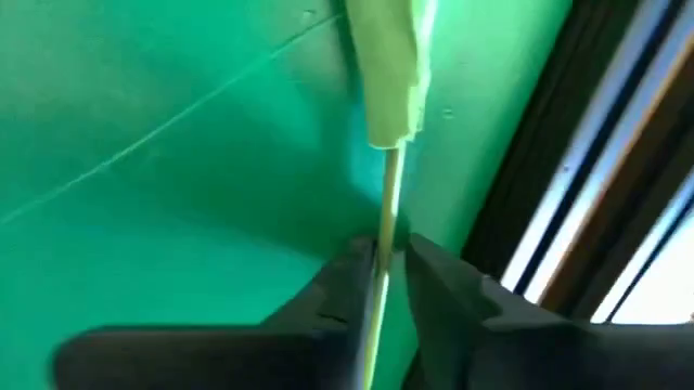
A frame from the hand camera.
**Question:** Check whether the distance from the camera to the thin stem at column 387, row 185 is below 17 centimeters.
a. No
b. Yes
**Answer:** b. Yes

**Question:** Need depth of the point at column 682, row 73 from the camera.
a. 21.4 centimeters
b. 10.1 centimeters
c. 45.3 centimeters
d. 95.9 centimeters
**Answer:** b. 10.1 centimeters

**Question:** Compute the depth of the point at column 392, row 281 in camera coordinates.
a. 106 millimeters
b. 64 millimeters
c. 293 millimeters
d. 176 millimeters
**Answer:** a. 106 millimeters

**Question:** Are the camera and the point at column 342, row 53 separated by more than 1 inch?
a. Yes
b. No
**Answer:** a. Yes

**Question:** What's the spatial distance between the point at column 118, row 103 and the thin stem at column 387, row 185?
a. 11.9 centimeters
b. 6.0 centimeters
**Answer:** b. 6.0 centimeters

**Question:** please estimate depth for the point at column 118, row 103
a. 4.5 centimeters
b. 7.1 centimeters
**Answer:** b. 7.1 centimeters

